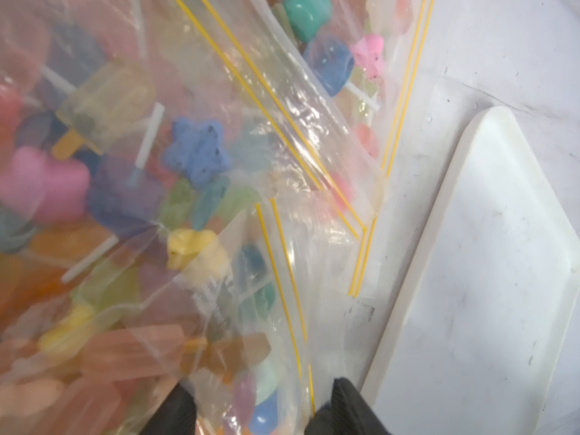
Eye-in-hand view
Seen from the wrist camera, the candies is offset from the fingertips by 1.0 inches to the left.
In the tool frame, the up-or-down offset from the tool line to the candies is 2.7 inches up.
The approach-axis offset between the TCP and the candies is 1.4 inches.
